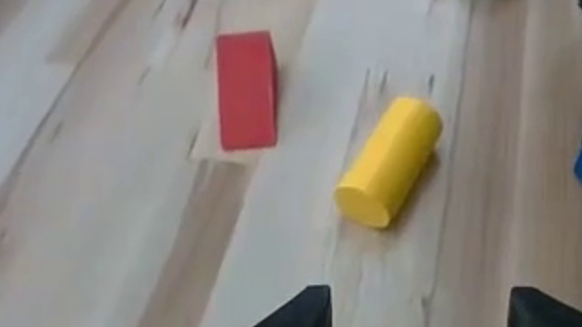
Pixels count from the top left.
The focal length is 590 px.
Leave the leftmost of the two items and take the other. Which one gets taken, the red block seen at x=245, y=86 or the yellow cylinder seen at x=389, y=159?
the yellow cylinder
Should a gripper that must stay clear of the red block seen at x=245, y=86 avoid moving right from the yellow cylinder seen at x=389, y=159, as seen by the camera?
no
